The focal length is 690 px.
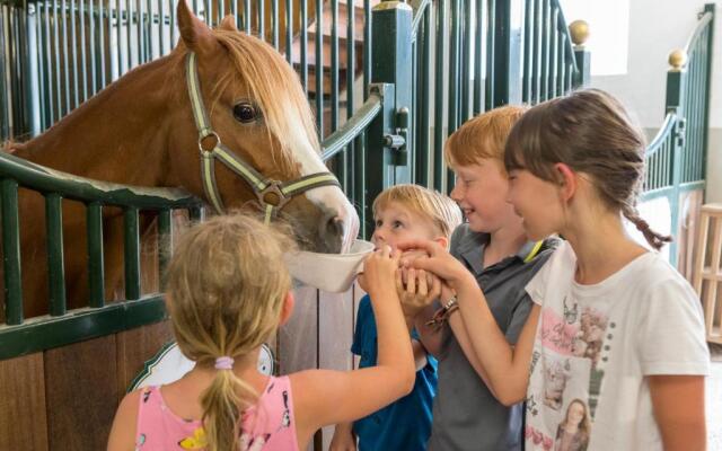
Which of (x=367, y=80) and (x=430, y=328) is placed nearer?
(x=430, y=328)

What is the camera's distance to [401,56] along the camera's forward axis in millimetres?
1758

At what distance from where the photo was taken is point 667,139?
3537 mm

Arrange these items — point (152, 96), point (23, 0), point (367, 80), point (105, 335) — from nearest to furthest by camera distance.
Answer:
point (105, 335)
point (152, 96)
point (367, 80)
point (23, 0)

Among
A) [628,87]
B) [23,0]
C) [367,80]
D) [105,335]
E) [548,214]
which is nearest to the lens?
[548,214]

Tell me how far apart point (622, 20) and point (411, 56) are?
3265 millimetres

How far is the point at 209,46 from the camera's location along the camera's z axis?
47.5 inches

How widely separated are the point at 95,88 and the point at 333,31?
74.0 inches

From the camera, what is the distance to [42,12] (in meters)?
3.44

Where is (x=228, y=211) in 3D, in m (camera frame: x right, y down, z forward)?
(-0.23, -0.02, 1.19)

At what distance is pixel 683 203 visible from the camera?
3.80m

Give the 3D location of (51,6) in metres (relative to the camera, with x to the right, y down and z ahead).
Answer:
(-1.56, -1.10, 3.46)

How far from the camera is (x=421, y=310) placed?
109cm

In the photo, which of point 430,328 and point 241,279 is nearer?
point 241,279

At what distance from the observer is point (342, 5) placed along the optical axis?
12.4ft

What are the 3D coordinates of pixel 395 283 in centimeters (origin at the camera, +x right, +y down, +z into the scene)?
(5, 8, 92)

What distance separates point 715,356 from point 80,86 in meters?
3.61

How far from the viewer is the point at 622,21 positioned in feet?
14.8

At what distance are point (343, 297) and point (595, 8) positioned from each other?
148 inches

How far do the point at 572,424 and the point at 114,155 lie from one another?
893 mm

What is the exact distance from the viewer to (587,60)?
9.37 feet

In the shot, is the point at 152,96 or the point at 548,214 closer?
the point at 548,214

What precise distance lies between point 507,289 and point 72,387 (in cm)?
65
